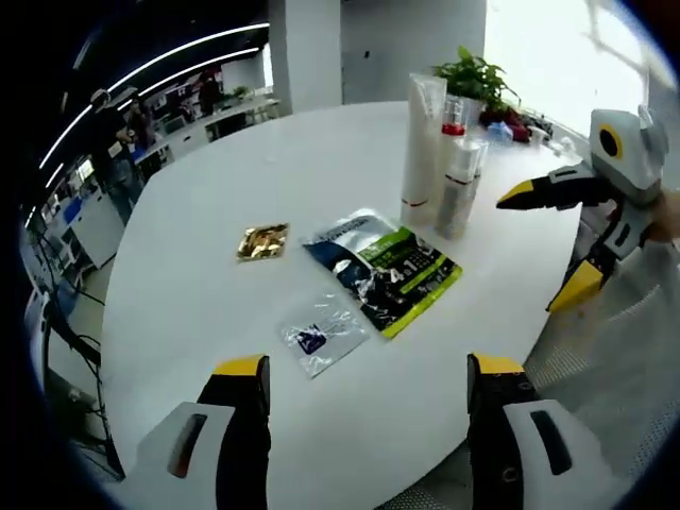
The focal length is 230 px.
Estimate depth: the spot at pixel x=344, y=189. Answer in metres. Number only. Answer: 0.355
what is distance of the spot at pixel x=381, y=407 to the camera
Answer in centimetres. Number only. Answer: 14.9
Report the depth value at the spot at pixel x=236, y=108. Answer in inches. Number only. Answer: 72.2
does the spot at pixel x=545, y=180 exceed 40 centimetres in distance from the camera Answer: No
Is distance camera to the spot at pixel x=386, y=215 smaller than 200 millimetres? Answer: No
